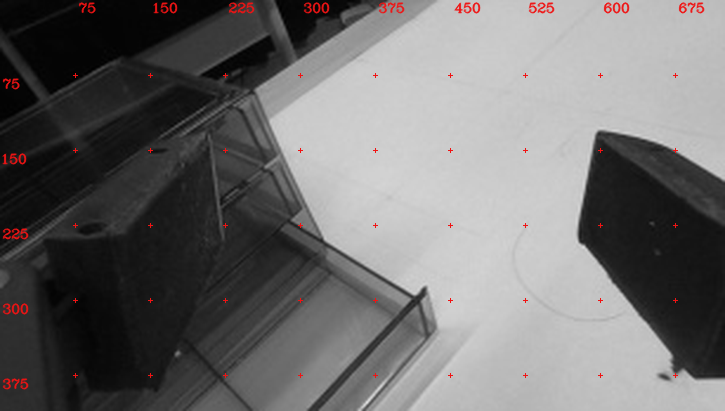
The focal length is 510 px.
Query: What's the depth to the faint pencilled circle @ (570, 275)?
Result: The camera is 22.8 centimeters from the faint pencilled circle @ (570, 275).
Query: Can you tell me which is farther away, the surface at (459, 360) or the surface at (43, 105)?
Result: The surface at (43, 105) is further away.
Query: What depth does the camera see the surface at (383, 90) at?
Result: Close to 39.3 centimeters.
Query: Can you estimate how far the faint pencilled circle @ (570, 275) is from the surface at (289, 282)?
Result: Somewhere around 13.8 centimeters.
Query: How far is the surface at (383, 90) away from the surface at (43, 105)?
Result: The distance is about 22.3 centimeters.
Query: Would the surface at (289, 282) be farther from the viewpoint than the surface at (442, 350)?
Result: Yes
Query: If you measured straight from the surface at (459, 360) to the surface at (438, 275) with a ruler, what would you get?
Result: That's roughly 4.7 centimeters.
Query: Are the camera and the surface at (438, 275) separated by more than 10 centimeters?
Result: Yes
